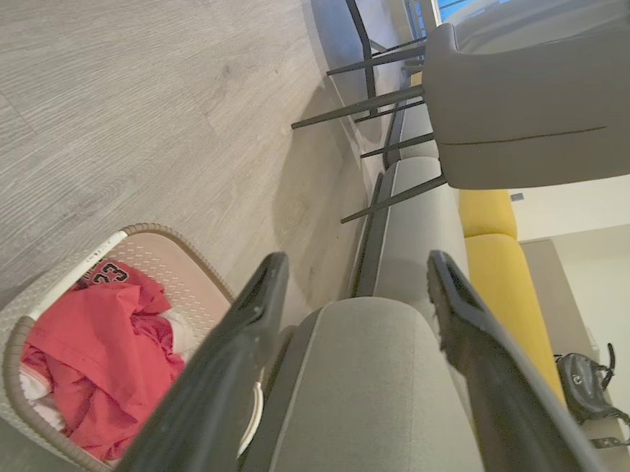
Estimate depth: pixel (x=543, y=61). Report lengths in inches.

29.0 in.

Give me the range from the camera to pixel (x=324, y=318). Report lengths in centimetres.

77.2 cm.

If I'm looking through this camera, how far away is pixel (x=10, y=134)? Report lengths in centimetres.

45.2 cm.

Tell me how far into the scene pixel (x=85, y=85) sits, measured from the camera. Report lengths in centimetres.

54.2 cm.

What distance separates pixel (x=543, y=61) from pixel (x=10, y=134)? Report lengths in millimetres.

994 mm.

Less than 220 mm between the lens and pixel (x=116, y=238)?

No.

